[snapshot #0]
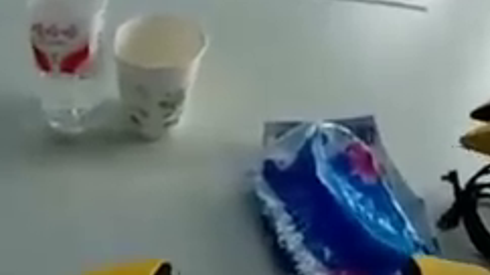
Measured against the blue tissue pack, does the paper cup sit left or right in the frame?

left

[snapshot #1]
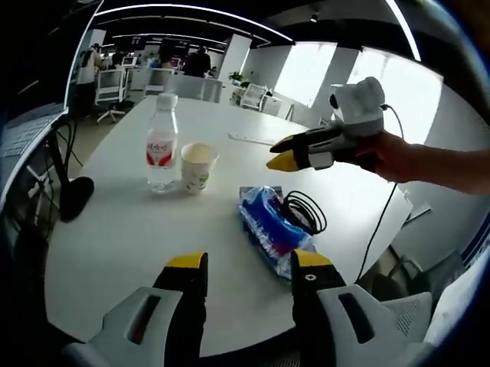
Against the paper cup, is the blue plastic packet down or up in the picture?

down

